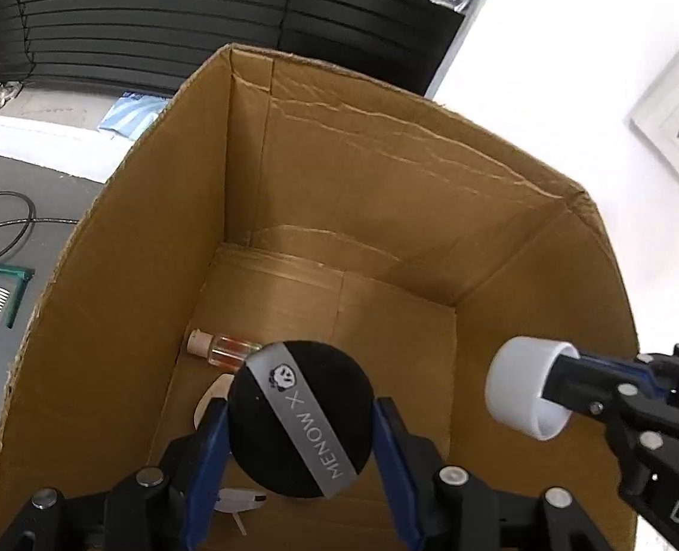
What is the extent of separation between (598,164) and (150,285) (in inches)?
11.53

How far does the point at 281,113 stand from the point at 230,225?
0.432 feet

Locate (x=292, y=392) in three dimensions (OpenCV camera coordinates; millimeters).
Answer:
(-13, 32, 97)

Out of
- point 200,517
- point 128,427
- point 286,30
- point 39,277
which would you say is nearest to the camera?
point 200,517

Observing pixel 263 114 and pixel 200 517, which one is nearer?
pixel 200 517

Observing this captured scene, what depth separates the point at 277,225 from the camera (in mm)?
322

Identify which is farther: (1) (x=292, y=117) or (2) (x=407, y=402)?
(2) (x=407, y=402)

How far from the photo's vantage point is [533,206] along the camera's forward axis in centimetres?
24.2

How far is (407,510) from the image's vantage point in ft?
0.213

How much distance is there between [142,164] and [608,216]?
12.14 inches

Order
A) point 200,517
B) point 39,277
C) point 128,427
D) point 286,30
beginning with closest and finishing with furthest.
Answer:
point 200,517, point 128,427, point 286,30, point 39,277

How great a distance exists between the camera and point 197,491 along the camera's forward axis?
0.064 metres

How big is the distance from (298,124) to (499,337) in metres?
0.225

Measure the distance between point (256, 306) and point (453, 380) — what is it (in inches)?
7.72

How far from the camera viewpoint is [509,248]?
0.285 metres

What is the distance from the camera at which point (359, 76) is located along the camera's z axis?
187mm

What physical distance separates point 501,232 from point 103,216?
0.268 m

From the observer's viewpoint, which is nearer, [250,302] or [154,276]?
[154,276]

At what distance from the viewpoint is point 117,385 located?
0.152m

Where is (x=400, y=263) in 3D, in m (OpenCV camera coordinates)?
(0.056, -0.012, 0.334)

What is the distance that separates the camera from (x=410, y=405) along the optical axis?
30.6cm

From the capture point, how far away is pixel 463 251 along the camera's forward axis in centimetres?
30.2

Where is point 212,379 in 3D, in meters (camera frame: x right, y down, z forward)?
(-0.101, 0.082, 0.270)
